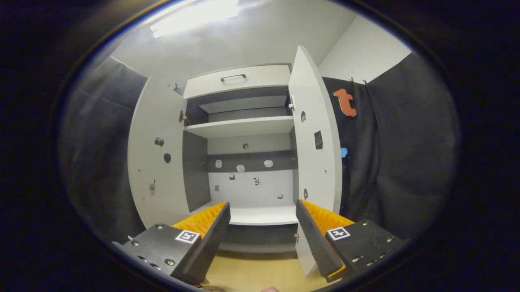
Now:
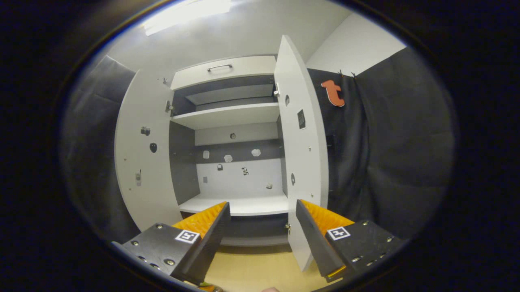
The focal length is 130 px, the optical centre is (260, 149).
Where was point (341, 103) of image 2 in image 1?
[353, 112]
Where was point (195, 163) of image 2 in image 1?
[207, 171]
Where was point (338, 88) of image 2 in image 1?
[350, 97]
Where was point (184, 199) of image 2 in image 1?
[196, 206]
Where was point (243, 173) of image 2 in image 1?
[255, 183]
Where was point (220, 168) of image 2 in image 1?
[232, 177]
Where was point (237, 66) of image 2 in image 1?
[250, 76]
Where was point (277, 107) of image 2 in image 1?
[291, 120]
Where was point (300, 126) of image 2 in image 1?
[317, 147]
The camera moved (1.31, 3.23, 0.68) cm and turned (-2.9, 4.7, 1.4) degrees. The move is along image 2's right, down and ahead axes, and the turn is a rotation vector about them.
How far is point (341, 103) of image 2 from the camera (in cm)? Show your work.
Same point in image 1: (353, 112)
Lens distortion: too large to triangulate
Depth ~ 85.3 cm
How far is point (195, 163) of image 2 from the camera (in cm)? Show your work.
Same point in image 1: (207, 171)
Lens distortion: too large to triangulate
Depth ~ 71.1 cm
